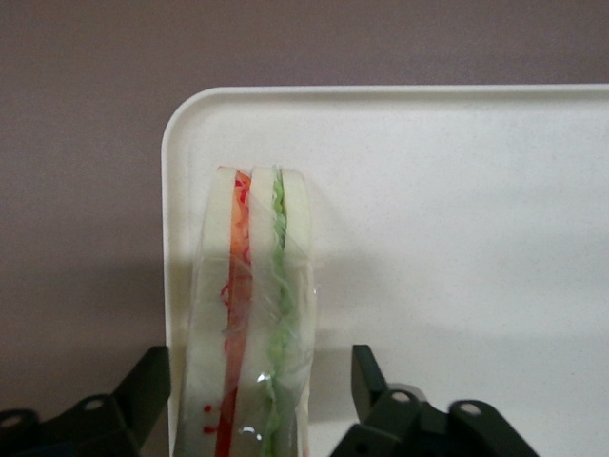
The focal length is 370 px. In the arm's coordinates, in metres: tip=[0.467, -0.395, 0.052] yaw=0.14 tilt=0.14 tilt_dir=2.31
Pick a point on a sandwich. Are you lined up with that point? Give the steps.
Sandwich: at (253, 305)
Where the gripper would land: (279, 351)
Gap right in the picture ≈ -0.010 m
Gap up in the picture ≈ 0.022 m
Picture right, in the arm's axes = (cos(yaw), sin(yaw)) = (cos(0.14), sin(0.14)) = (0.990, 0.140)
Picture up, in the arm's axes = (-sin(yaw), cos(yaw)) = (-0.140, 0.990)
Move = gap right × picture right + gap up × picture up = -0.010 × (0.990, 0.140) + 0.022 × (-0.140, 0.990) = (-0.013, 0.020) m
New position = tip + move = (0.467, -0.395) + (-0.013, 0.020) = (0.454, -0.375) m
Length of the move = √((-0.013)² + 0.020²) = 0.024 m
Lined up (within 0.02 m)? 0.024 ≥ 0.02, so no
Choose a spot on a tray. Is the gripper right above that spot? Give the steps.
Tray: at (457, 239)
Where the gripper would land: (279, 351)
Gap right in the picture ≈ 0.091 m
Gap up in the picture ≈ 0.047 m
Picture right, in the arm's axes = (cos(yaw), sin(yaw)) = (cos(0.14), sin(0.14)) = (0.990, 0.140)
Picture up, in the arm's axes = (-sin(yaw), cos(yaw)) = (-0.140, 0.990)
Move = gap right × picture right + gap up × picture up = 0.091 × (0.990, 0.140) + 0.047 × (-0.140, 0.990) = (0.084, 0.059) m
New position = tip + move = (0.467, -0.395) + (0.084, 0.059) = (0.551, -0.336) m
Length of the move = √(0.084² + 0.059²) = 0.103 m
Lined up (within 0.02 m)? 0.103 ≥ 0.02, so no
